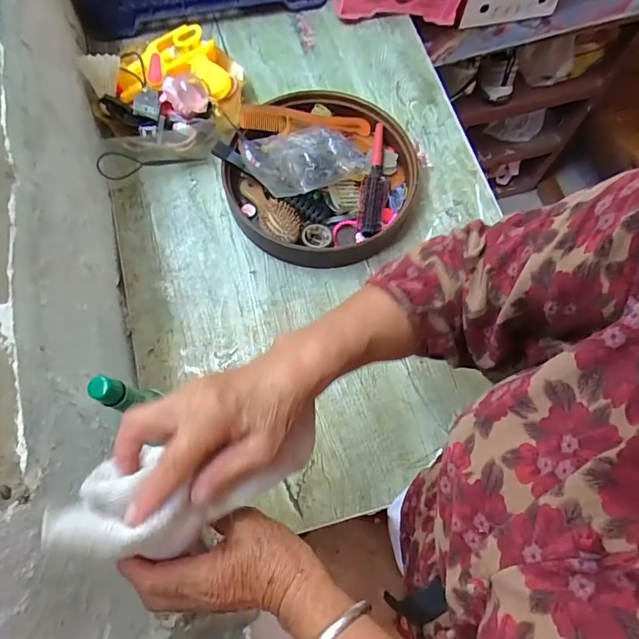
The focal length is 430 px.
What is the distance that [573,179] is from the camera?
143.6 cm

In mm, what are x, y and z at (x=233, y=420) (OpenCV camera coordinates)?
(-55, 66, 270)

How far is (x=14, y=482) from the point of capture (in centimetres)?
30.9

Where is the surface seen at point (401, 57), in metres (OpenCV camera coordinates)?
(0.148, -0.467, 0.802)

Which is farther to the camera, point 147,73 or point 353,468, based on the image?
point 147,73

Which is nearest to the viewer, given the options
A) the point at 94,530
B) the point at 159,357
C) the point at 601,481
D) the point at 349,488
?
the point at 601,481

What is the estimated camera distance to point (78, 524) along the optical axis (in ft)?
0.845

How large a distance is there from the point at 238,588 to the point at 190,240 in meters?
0.507

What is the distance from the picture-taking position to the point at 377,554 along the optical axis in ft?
3.794

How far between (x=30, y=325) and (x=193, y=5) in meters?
0.652

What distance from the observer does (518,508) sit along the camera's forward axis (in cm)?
25.5

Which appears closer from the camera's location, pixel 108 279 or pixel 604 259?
pixel 604 259

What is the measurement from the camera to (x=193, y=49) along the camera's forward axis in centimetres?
70.4

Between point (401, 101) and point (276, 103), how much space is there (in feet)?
0.730

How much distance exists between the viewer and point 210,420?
26.3cm

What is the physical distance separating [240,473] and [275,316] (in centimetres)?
37.0

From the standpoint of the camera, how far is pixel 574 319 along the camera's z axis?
11.58 inches

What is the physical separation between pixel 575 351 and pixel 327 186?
19.00 inches

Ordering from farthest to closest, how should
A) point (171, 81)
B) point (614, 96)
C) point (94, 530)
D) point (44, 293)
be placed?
point (614, 96) → point (171, 81) → point (44, 293) → point (94, 530)

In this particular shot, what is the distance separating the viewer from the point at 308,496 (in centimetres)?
53.9

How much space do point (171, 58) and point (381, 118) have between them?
344 millimetres

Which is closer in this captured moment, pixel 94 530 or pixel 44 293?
pixel 94 530

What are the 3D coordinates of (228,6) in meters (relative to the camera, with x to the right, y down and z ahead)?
(-0.153, -0.525, 0.766)
